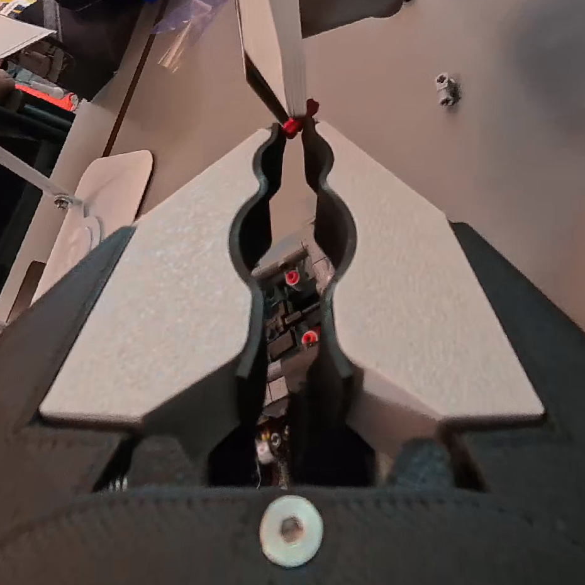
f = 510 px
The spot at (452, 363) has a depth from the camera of 7 cm.
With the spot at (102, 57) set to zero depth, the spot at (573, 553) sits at -54 cm.
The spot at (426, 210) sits 10 cm from the camera.
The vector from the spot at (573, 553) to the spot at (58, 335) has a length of 7 cm.
